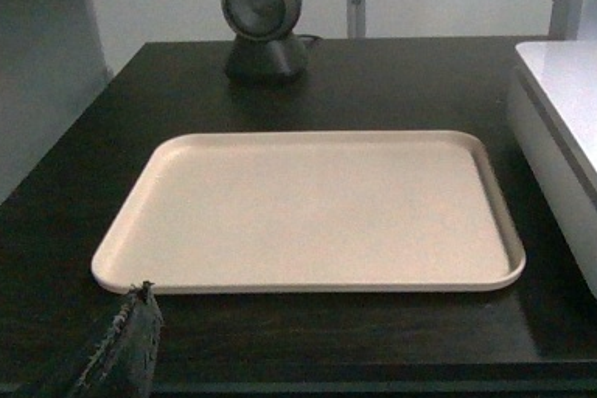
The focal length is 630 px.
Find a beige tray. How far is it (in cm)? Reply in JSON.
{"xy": [235, 212], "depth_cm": 50.4}
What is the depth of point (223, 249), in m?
0.460
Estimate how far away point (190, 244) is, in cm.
46.5
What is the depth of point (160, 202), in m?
0.516
